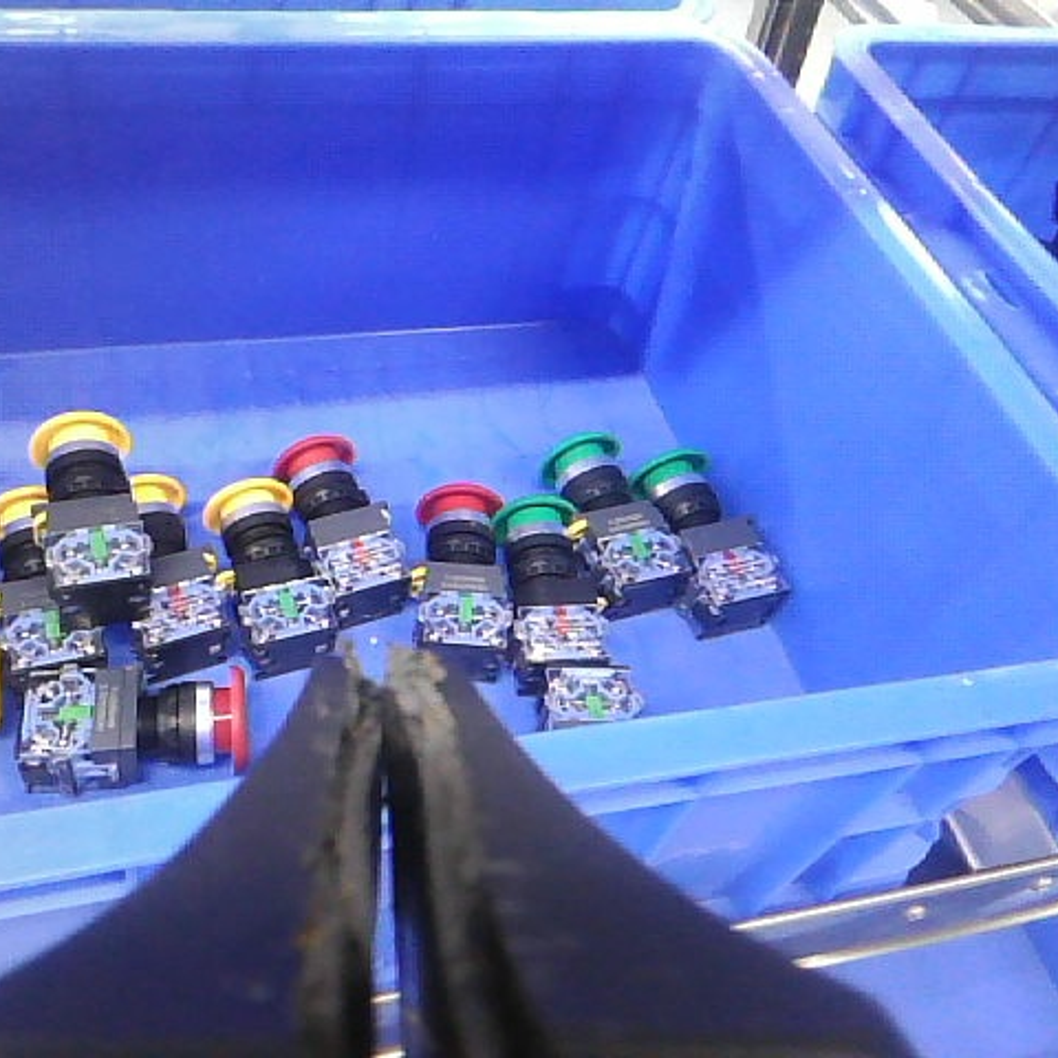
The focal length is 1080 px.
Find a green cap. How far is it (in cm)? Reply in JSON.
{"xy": [532, 508], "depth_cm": 45.3}
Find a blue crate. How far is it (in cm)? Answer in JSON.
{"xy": [962, 120], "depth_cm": 52.4}
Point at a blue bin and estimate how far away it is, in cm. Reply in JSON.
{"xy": [452, 241], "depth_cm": 51.7}
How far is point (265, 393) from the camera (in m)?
0.519
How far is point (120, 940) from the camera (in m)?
0.061
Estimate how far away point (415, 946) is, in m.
0.089
